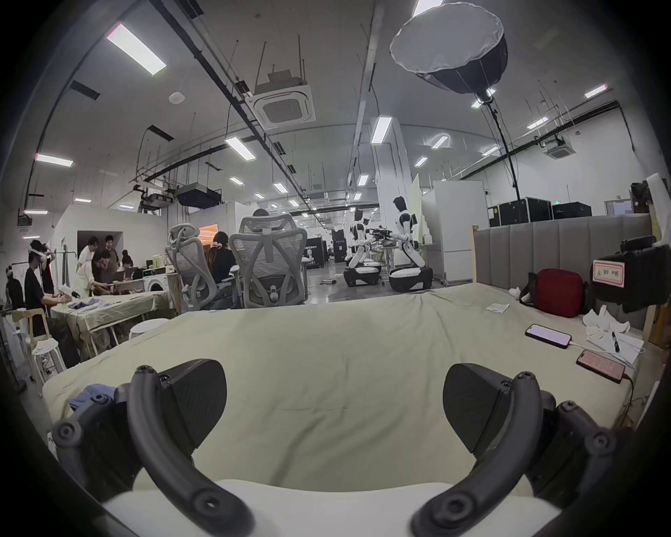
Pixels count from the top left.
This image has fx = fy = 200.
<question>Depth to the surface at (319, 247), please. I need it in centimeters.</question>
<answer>That's 717.0 cm.</answer>
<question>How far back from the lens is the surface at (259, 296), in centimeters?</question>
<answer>Roughly 129.6 cm from the viewpoint.</answer>
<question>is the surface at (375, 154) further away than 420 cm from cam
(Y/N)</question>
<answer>Y</answer>
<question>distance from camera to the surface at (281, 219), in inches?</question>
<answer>47.1 in or so.</answer>
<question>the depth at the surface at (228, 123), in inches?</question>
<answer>I'd estimate 138.8 in.</answer>
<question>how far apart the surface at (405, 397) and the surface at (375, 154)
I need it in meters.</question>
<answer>It's about 6.594 m.</answer>
